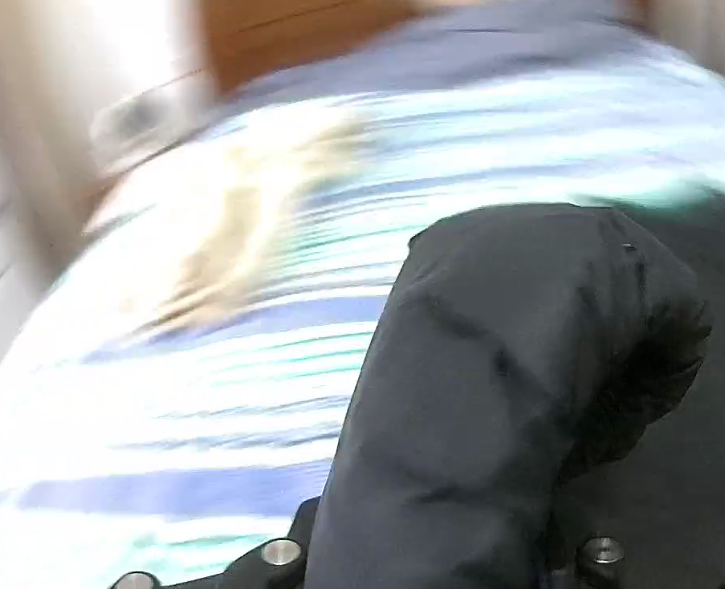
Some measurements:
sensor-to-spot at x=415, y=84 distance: 131 centimetres
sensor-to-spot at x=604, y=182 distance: 63 centimetres
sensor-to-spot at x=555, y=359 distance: 7 centimetres
